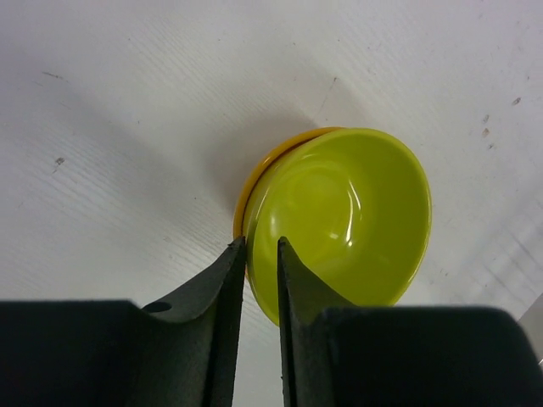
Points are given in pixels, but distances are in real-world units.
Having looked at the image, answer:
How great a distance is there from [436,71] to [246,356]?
0.868 feet

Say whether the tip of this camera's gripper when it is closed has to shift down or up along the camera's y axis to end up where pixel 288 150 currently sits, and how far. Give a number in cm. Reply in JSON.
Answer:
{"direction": "up", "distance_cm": 5.6}

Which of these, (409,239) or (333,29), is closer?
(409,239)

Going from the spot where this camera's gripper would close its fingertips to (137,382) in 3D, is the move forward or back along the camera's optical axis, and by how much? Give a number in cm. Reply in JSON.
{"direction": "back", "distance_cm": 10.4}

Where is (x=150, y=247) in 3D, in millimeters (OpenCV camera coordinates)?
(-85, 28, 221)

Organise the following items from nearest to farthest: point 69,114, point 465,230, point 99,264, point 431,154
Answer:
point 69,114 < point 99,264 < point 431,154 < point 465,230

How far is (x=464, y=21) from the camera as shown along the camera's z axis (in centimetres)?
24.4

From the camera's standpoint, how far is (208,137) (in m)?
0.215

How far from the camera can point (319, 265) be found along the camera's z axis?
0.220m

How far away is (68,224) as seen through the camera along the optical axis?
0.204 metres

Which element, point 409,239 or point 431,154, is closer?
point 409,239

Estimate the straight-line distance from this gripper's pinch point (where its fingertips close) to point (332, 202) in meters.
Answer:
0.084

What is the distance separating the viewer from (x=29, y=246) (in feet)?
0.661

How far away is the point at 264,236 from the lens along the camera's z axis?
19.9cm

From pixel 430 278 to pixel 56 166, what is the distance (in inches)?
11.79

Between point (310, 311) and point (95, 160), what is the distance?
181 mm

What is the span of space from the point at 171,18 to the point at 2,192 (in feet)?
0.469

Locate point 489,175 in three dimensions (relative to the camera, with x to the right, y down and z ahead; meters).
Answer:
(0.184, -0.027, 0.284)

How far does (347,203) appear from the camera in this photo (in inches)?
8.52

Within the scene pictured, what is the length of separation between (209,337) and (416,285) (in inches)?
10.01

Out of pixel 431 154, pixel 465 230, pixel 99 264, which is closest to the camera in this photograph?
pixel 99 264

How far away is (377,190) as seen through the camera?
207mm

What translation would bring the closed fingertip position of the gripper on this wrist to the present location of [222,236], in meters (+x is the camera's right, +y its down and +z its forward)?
(-0.030, -0.003, 0.085)

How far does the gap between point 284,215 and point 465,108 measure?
0.579ft

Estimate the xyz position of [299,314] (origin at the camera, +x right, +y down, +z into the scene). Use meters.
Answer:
(0.005, 0.023, 0.072)

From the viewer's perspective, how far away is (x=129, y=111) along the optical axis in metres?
0.199

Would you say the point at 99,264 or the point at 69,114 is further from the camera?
the point at 99,264
